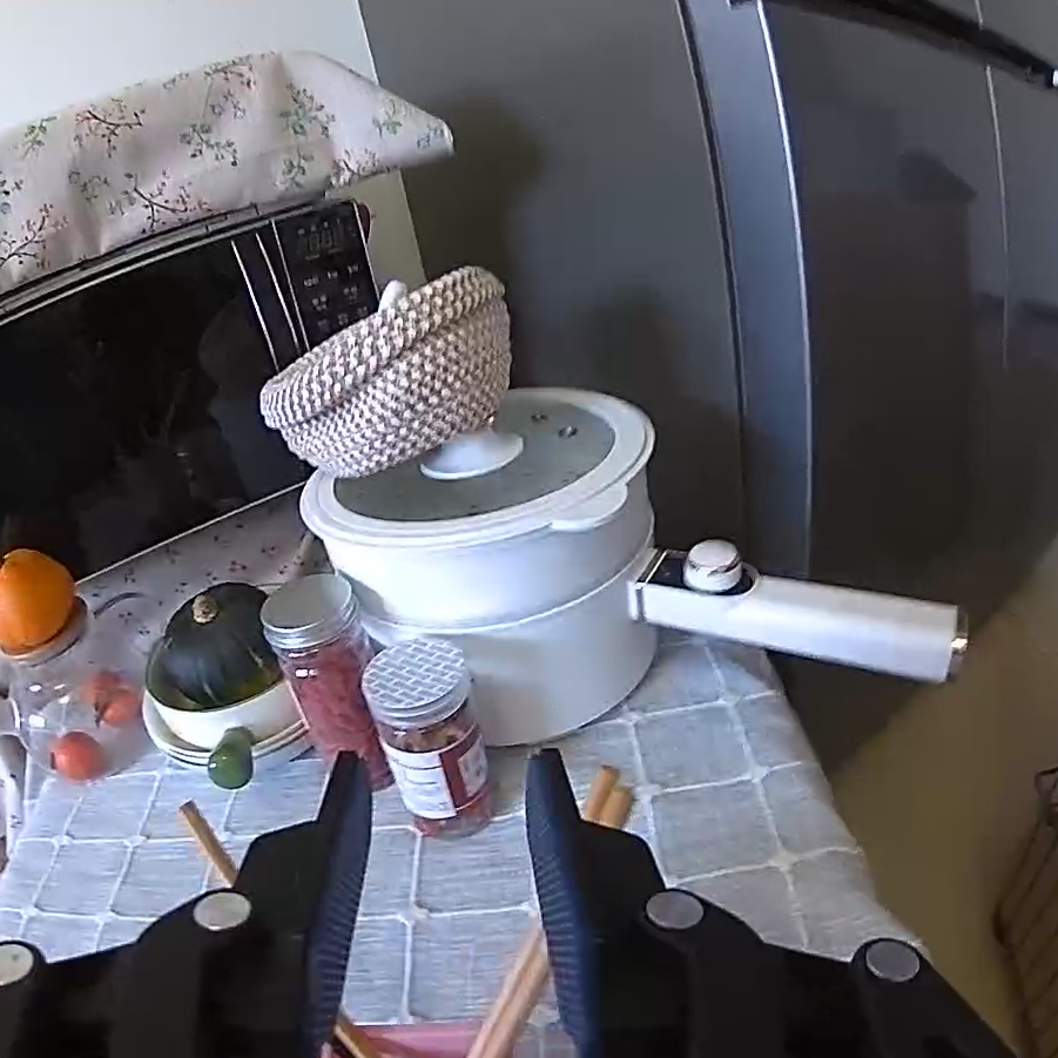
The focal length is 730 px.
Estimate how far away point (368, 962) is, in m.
0.381
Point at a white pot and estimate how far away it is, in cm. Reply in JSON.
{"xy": [505, 544], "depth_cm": 39.6}
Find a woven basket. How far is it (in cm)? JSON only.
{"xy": [419, 373], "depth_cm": 40.7}
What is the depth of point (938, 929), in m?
0.557
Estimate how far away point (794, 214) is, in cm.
39.8
